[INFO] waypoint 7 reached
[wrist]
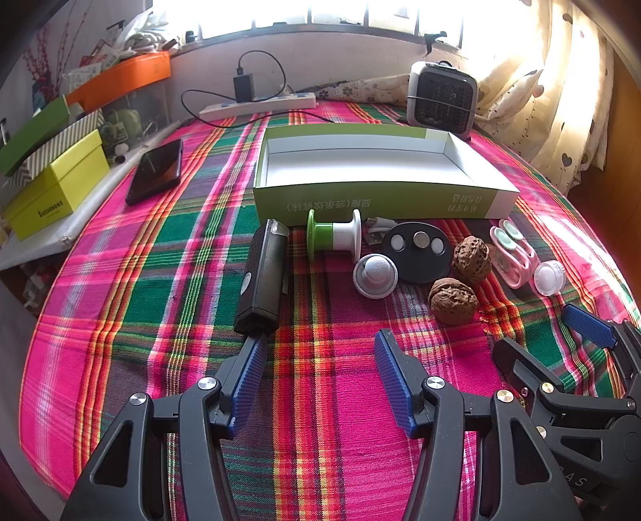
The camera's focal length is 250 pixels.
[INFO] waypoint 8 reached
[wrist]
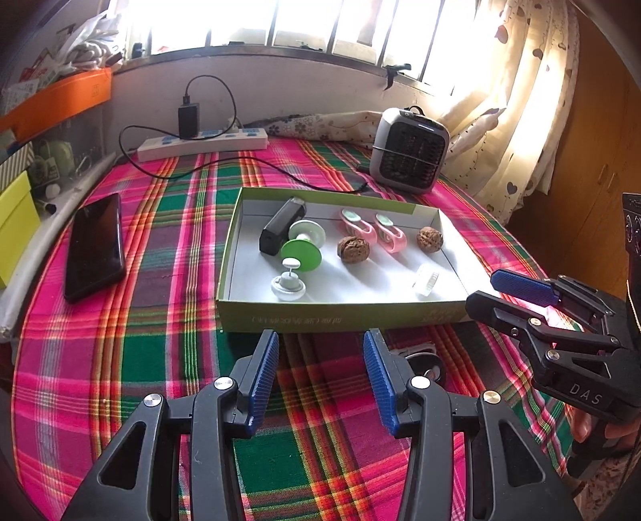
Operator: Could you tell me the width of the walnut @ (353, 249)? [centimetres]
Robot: 3.0 centimetres
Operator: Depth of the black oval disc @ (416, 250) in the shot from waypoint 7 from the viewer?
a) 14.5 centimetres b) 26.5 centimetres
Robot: a
